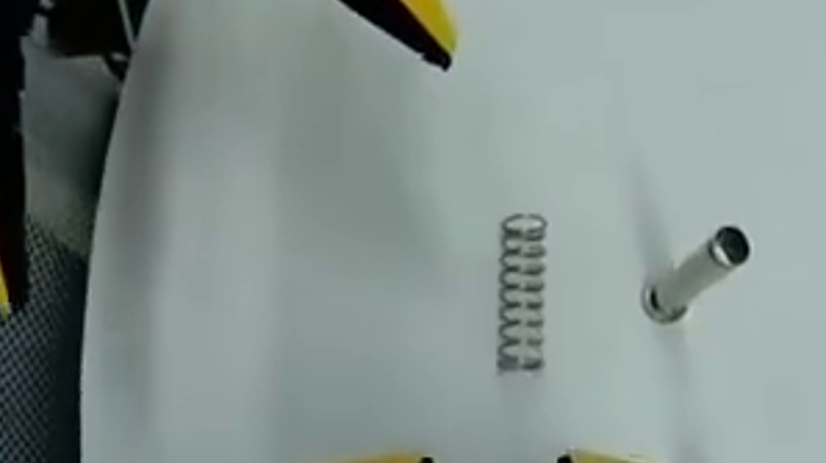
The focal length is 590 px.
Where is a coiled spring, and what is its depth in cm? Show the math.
Pixel: (522, 228)
Endpoints: (520, 370), (524, 215)
Span in pixels = √((524 − 520)² + (370 − 215)²) = 155 px
True span ≈ 5.5 cm
Distance from the camera = focal length × true span / span in pixels = 590 × 5.5 / 155 = 20.9 cm
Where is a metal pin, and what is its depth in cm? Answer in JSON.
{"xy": [719, 256], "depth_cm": 14.7}
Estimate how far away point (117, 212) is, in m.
0.205
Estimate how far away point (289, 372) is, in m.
0.184
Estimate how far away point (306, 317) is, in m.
0.192
